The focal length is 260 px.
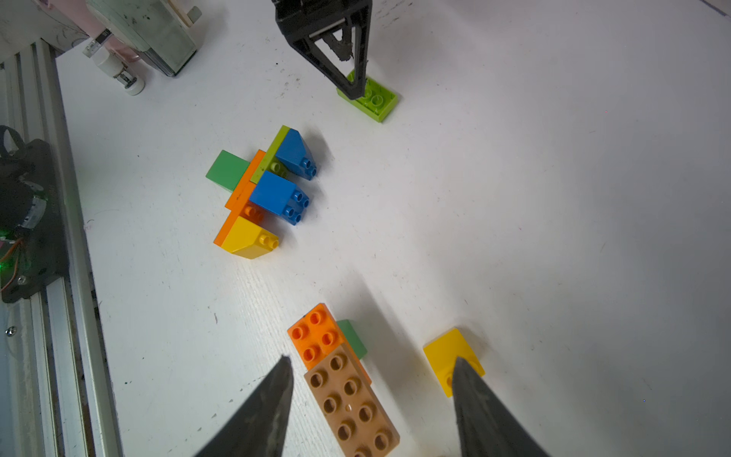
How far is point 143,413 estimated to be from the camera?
23.7cm

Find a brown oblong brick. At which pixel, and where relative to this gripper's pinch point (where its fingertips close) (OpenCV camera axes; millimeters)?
(350, 403), offset (-11, 53, 67)

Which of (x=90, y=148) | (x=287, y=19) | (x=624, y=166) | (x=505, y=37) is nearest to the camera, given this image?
(x=287, y=19)

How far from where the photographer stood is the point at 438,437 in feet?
0.65

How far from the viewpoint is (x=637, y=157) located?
9.23 inches

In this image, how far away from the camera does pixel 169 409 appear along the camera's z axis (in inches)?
9.24

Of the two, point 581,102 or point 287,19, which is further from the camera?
point 581,102

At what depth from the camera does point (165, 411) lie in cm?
23.5

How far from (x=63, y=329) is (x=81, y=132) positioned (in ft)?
0.82

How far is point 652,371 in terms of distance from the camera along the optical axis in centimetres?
19.1

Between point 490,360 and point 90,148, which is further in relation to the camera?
point 90,148

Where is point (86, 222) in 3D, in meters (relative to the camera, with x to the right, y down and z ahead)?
(-0.339, -0.005, 0.310)

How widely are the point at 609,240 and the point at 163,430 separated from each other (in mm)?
423

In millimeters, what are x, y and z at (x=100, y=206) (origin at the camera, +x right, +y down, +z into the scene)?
(-326, -23, 313)

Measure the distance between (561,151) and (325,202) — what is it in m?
0.23

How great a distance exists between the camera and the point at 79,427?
24.3 cm

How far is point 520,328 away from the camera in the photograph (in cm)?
21.1

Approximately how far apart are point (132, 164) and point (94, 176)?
5.5cm

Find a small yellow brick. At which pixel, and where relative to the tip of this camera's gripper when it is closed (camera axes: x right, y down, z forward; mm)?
(446, 350), offset (61, 37, 101)
